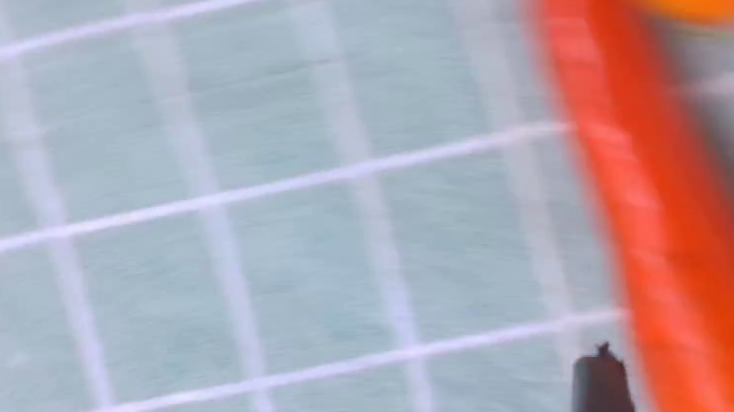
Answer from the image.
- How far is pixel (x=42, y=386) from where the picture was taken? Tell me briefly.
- Depth: 23.3 cm.
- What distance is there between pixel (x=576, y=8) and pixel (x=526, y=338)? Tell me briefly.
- Close to 8.1 cm.
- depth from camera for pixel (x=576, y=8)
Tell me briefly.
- Maybe 19.9 cm.
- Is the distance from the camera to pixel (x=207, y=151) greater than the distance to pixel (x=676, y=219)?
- Yep.
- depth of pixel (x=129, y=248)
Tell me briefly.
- About 22.9 cm.
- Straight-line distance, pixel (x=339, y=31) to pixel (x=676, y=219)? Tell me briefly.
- Somewhere around 9.3 cm.
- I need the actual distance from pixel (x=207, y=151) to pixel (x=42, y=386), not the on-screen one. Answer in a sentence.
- I get 7.2 cm.
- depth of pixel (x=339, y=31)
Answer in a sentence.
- It's roughly 22.2 cm from the lens.
